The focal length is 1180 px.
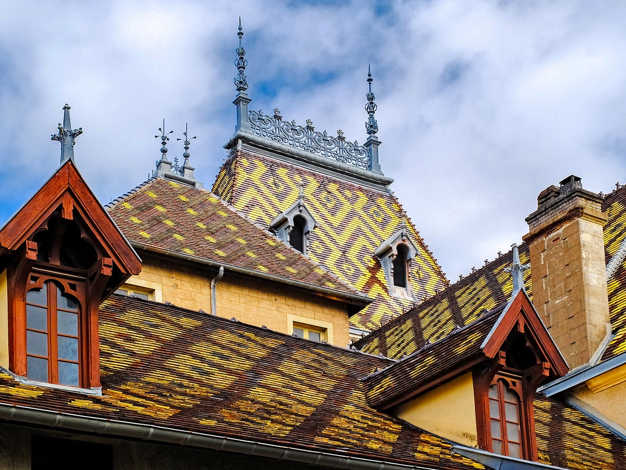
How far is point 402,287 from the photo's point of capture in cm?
3351

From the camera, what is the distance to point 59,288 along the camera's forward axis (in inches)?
453

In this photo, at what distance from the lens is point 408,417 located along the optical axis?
14227 mm

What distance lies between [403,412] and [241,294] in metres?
8.69

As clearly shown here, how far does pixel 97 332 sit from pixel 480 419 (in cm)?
456

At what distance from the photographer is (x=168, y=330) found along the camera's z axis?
14.5 metres

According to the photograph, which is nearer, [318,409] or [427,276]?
[318,409]

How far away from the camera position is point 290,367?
14.7 metres

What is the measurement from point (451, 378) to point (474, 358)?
520 millimetres

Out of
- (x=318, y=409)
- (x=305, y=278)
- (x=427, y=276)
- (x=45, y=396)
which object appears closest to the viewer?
(x=45, y=396)

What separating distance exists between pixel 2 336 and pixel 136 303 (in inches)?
172

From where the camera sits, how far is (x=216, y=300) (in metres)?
22.2

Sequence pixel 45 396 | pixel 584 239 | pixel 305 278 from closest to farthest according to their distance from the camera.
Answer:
pixel 45 396
pixel 584 239
pixel 305 278

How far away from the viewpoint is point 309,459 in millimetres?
10930

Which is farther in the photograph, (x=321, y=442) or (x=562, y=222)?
(x=562, y=222)

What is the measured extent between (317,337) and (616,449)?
808 cm

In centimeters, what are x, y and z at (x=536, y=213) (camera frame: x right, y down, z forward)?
(385, -37, 2035)

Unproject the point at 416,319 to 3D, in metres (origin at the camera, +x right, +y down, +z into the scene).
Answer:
(2.40, 1.95, 27.33)

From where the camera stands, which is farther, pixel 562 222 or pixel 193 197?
pixel 193 197

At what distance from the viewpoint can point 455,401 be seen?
45.4 feet

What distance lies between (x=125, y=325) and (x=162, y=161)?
1395 cm

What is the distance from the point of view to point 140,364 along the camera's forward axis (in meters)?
12.6

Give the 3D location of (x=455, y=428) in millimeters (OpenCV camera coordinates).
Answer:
(1653, 2239, 13668)
